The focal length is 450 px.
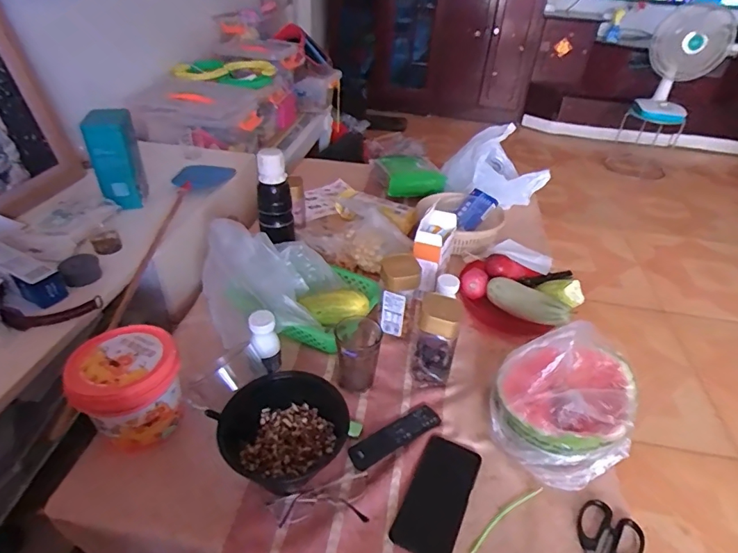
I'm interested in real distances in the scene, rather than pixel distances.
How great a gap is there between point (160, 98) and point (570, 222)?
1.604m

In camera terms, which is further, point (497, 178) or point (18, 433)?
point (497, 178)

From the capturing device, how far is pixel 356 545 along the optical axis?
21.36 inches

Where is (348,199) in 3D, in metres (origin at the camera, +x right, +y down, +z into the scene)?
(-0.051, -0.193, 1.141)

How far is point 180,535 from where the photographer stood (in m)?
0.544

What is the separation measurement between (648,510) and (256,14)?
1942mm

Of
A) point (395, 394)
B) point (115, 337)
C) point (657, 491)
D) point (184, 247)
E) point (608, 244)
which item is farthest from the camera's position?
point (608, 244)

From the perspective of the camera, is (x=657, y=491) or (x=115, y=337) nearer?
(x=115, y=337)

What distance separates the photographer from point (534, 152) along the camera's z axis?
8.499 feet

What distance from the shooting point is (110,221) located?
0.884 meters

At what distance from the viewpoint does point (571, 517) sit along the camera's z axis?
1.923 feet

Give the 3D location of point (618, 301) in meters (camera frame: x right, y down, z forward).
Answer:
(0.885, 0.087, 1.610)

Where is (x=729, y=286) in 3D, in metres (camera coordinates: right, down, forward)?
(1.403, 0.039, 1.771)

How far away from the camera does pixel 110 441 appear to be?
63.3 cm

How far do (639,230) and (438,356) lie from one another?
5.750 ft

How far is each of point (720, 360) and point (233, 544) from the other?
1540 millimetres

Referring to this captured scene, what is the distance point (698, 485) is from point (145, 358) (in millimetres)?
1158

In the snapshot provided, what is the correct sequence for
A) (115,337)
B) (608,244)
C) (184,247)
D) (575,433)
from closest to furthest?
1. (575,433)
2. (115,337)
3. (184,247)
4. (608,244)

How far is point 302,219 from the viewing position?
45.05 inches

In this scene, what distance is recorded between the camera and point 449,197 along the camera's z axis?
3.650ft

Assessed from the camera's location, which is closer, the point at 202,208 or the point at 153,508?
the point at 153,508

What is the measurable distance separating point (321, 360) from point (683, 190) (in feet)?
7.753

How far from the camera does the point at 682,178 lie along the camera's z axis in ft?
7.936
